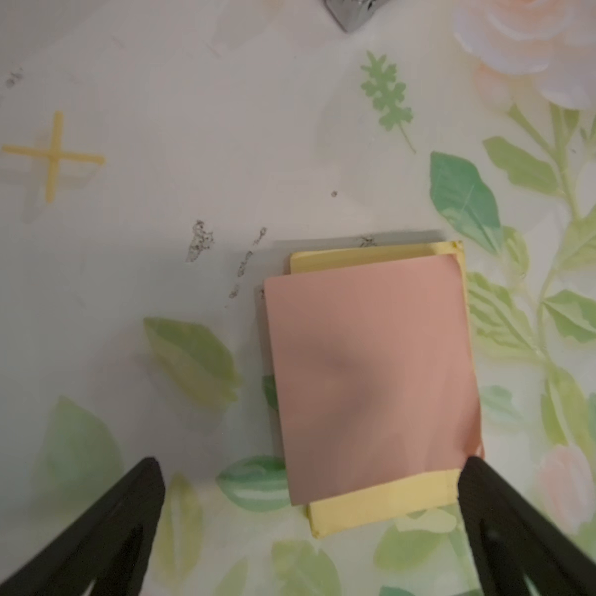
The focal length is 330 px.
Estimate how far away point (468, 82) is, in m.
0.167
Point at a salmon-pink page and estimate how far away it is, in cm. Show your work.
Location: (373, 363)
Endpoints: (277, 392), (472, 365)
Apparent size = sqrt((472 - 277)^2 + (392 - 365)^2) = 197 px
Actual size: about 7.5 cm
Distance from the camera = focal length * actual size / apparent size = 330 * 7.5 / 197 = 12.6 cm
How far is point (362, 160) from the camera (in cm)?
15.2
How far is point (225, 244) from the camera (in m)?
0.136
